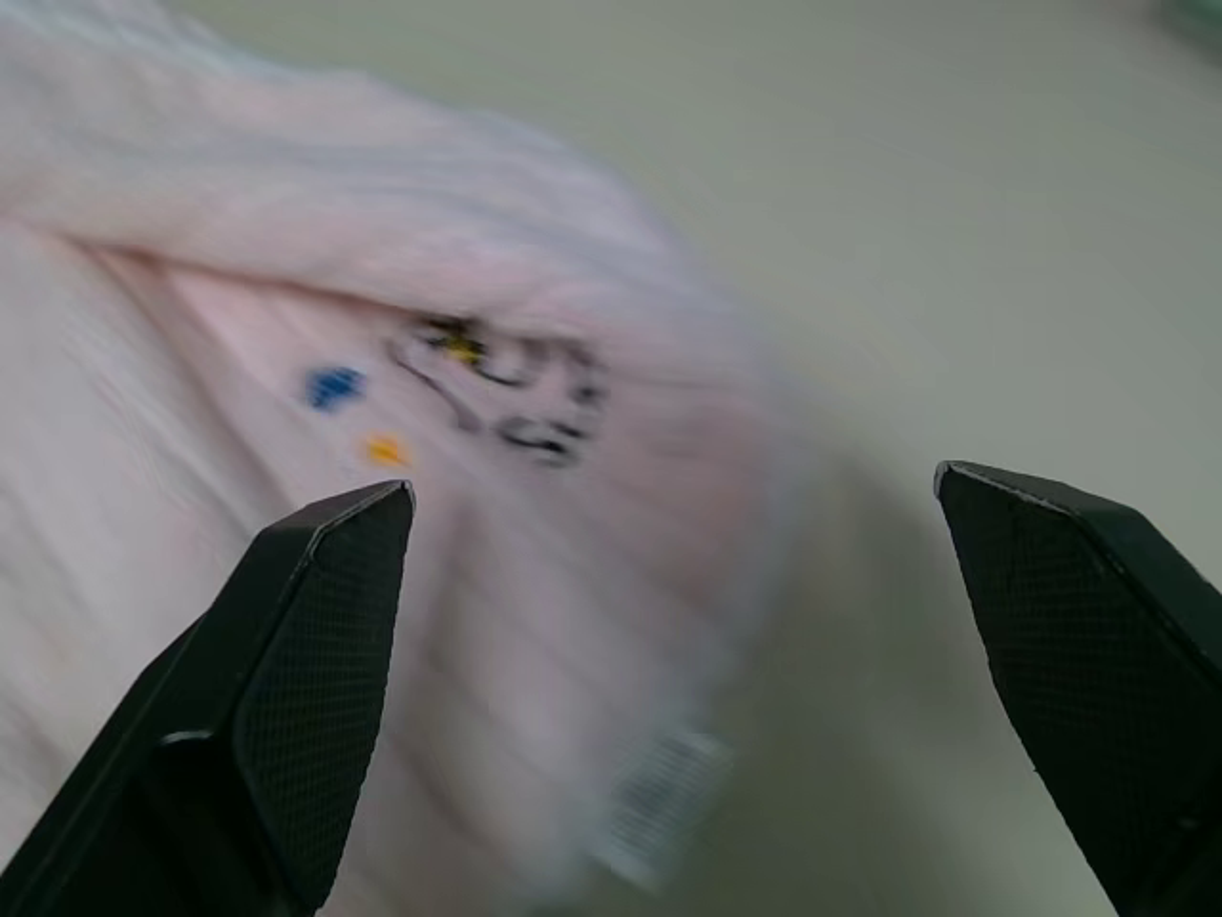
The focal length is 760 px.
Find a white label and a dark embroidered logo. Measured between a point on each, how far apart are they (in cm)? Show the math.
White label: pixel (659, 791), depth ≈ 10.6 cm
Dark embroidered logo: pixel (501, 383), depth ≈ 14.7 cm
Offset across the image ≈ 6.7 cm
Depth offset = 14.7 - 10.6 = 4.1 cm
Straight-line distance = √(offset across the image² + depth offset²) = √(6.7² + 4.1²) = 7.9 cm
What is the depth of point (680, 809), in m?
0.105
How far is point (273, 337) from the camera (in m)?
0.140
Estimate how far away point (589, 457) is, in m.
0.140
